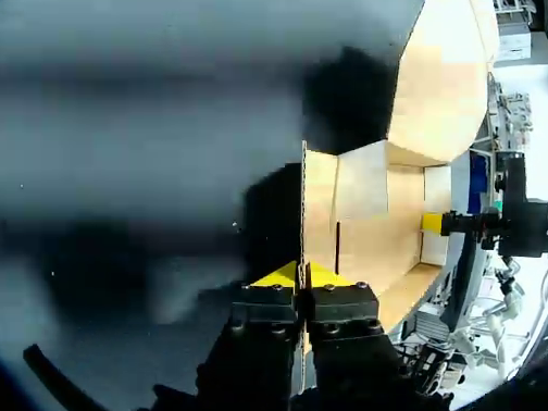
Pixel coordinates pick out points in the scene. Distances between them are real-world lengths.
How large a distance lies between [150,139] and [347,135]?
0.134 meters

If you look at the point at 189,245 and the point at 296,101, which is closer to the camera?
the point at 189,245

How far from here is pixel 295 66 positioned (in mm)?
128

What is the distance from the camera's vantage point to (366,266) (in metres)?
0.188

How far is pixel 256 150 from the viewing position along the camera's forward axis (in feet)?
0.397

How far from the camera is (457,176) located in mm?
390

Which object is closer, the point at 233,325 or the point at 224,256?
the point at 233,325

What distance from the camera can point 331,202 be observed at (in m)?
0.151

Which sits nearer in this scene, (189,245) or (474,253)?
(189,245)

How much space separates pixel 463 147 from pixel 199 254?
296 millimetres

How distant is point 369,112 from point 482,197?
4.424 metres

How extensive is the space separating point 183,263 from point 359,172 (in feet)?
0.371

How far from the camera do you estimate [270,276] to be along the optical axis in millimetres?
98

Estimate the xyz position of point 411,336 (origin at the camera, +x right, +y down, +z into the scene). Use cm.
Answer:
(115.5, 122.5, 153.5)

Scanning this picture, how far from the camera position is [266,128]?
0.404 ft

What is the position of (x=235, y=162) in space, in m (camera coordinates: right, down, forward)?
(-0.020, -0.022, 0.116)

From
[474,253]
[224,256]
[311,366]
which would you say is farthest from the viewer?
[474,253]

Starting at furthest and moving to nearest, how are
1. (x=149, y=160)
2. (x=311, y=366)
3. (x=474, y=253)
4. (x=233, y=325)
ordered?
(x=474, y=253) > (x=311, y=366) > (x=149, y=160) > (x=233, y=325)

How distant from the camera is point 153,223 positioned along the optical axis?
0.316 feet

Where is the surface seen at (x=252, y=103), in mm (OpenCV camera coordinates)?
(-13, -55, 116)

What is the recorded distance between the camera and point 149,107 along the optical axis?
0.087m

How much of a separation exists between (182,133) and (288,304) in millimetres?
86

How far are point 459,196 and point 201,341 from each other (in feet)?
1.904
